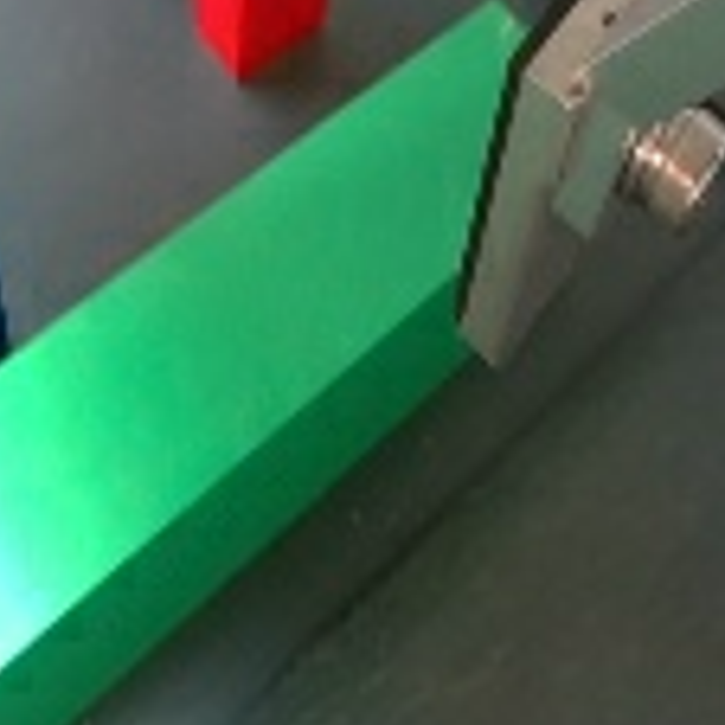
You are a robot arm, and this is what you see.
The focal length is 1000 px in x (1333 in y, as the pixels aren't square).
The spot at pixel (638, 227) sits 259 mm from the camera.
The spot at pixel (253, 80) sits 262 mm from the camera.
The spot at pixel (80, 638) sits 166 mm from the camera.
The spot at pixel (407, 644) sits 180 mm from the camera.
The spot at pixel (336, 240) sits 197 mm from the camera.
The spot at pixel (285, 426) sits 180 mm from the camera.
